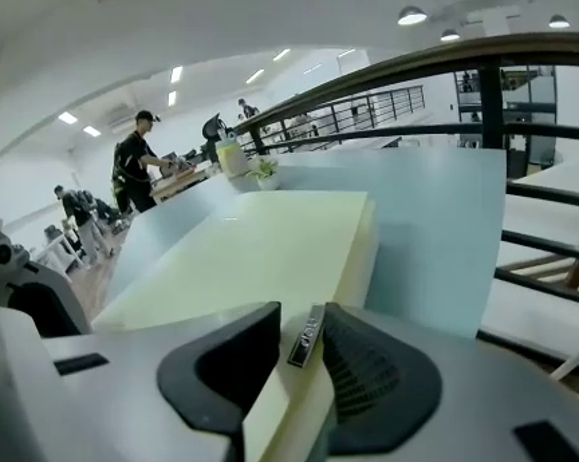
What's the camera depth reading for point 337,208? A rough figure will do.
196 millimeters.
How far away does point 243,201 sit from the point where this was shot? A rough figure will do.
264 millimeters.
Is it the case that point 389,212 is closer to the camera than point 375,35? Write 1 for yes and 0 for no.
1
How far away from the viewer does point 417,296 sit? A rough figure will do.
165 millimeters.
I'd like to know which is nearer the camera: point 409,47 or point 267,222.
Point 267,222.
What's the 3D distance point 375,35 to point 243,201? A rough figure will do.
5691 millimeters.
